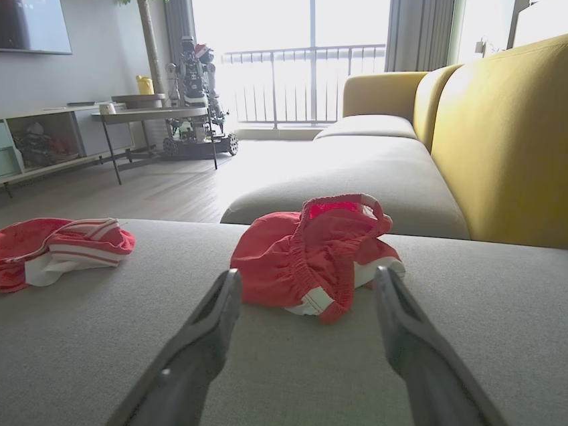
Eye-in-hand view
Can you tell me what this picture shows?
A gripper reaches toward crumpled clothing on a couch in a living room, with another robot standing near a bright window in the background.
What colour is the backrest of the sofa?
The sofa's backrest is yellow.
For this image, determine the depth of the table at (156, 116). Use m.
Approx. 2.50 m
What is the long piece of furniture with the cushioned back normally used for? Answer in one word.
Sitting
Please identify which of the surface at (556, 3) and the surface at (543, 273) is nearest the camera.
The surface at (543, 273)
